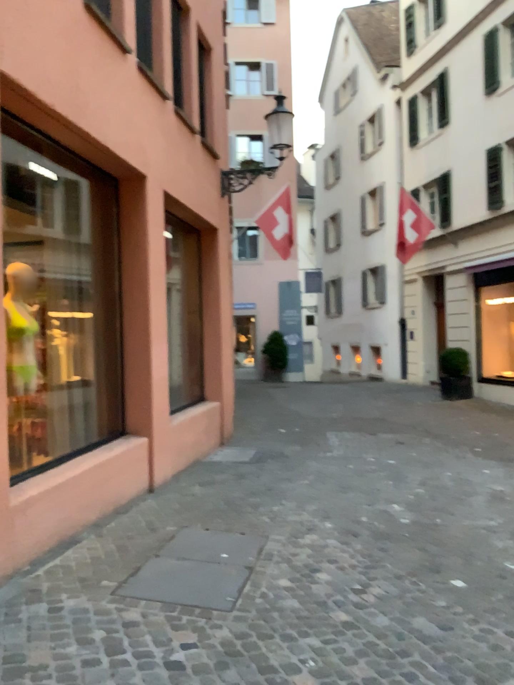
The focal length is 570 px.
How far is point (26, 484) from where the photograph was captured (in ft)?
11.5

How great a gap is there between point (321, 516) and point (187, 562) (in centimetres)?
141

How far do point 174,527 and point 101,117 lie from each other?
3.37 metres

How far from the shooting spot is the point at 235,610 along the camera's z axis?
311 centimetres

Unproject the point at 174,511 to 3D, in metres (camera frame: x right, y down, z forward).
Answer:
(-0.67, 1.43, 4.67)

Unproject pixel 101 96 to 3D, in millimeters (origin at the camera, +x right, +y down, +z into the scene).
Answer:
(-1304, -2020, 4859)

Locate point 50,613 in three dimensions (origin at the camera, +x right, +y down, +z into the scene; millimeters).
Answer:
(-1058, 1433, 2963)

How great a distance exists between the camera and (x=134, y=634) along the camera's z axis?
2.78 metres

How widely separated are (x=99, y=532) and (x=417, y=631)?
229 centimetres

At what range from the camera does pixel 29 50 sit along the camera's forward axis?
371 centimetres

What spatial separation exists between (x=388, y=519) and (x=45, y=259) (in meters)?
3.53

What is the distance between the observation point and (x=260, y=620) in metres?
3.00

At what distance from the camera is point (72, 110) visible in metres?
4.28

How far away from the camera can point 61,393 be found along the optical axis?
4.79m

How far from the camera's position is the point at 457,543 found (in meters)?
4.36

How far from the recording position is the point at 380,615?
10.4ft
